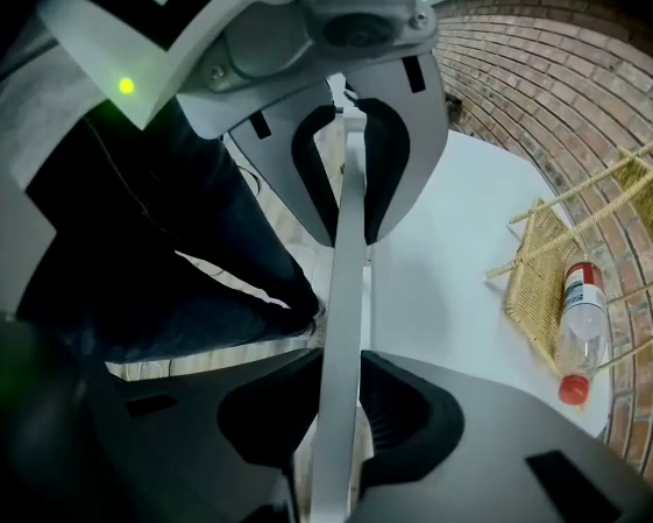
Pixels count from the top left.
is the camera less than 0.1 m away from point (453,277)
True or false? False.
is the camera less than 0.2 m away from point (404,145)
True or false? True.
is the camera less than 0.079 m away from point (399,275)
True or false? False.
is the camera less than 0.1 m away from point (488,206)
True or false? False.
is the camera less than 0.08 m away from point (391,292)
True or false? False.
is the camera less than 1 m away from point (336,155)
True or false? False.
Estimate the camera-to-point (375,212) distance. 0.106 m.
